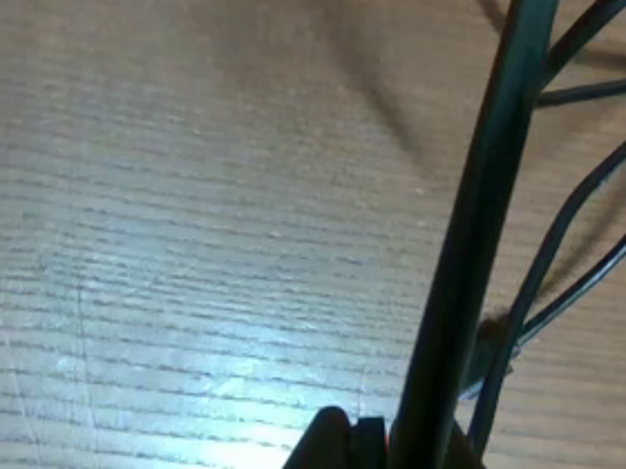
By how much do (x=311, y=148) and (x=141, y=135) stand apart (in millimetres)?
49

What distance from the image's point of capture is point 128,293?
0.730ft

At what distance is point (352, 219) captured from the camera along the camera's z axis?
0.224 meters

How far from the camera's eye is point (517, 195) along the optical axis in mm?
228

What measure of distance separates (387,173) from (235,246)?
51 millimetres

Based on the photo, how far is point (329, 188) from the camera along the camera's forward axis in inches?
8.71

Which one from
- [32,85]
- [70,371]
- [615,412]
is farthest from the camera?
[615,412]

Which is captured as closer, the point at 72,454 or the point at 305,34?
the point at 305,34

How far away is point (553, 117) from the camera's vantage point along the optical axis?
0.732ft

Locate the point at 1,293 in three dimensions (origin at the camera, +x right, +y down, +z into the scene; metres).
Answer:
(-0.089, 0.017, 0.219)

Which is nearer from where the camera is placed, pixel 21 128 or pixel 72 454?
pixel 21 128

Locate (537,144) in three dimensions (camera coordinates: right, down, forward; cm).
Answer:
(7.2, -2.9, 22.5)

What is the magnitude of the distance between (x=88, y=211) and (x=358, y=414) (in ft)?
0.346

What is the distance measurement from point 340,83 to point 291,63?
0.051ft

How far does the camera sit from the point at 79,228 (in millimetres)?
217

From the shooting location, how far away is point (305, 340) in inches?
9.12

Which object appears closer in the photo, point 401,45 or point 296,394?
point 401,45

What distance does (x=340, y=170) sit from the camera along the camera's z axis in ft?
0.722

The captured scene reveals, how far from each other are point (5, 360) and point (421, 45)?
0.154 meters

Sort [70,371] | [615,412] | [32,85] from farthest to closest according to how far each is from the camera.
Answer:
[615,412], [70,371], [32,85]

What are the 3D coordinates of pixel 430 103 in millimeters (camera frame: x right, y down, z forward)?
(36, -40, 218)

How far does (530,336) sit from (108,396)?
0.445ft

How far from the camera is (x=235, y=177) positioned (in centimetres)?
21.8
